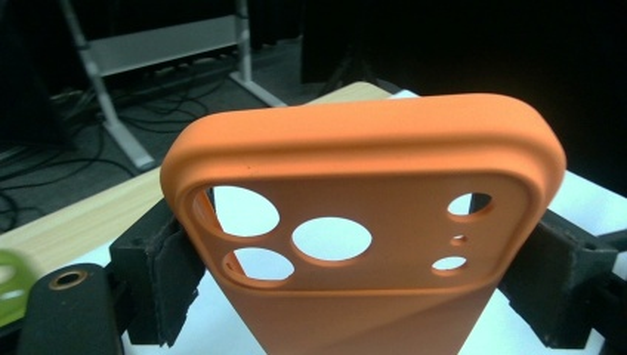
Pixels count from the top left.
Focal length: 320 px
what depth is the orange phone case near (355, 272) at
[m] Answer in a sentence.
The range from the camera to the orange phone case near (355, 272) is 0.077 meters.
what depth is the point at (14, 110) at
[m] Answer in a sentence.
The range from the camera to the point at (14, 110) is 1.132 meters.
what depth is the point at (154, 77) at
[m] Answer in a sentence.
The range from the camera to the point at (154, 77) is 1.908 meters.
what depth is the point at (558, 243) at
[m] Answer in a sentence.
The range from the camera to the point at (558, 243) is 0.065 meters.
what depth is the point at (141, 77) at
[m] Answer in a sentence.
The range from the camera to the point at (141, 77) is 1.873 meters.
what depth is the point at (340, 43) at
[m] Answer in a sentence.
The range from the camera to the point at (340, 43) is 1.592 meters.
